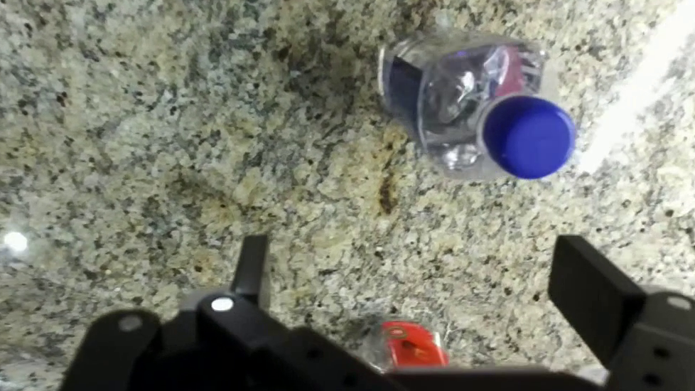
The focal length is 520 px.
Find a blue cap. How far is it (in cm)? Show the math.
Position in the image: (529, 128)
Opposite edges: (487, 116), (568, 156)
Size in pixels = √((568 − 487)² + (156 − 116)²) = 90 px
True size ≈ 3.3 cm
Distance = focal length × true size / size in pixels = 520 × 3.3 / 90 = 19.1 cm
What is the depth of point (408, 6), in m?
0.344
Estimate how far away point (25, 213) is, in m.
0.390
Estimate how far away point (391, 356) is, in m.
0.379
